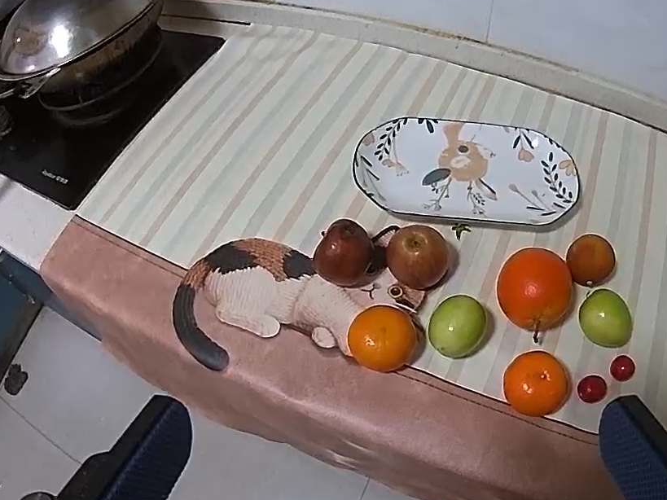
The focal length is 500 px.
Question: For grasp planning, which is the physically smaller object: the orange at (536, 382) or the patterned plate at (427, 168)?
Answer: orange

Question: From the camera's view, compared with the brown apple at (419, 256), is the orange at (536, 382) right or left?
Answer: right

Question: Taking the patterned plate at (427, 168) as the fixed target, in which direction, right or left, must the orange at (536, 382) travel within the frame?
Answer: left

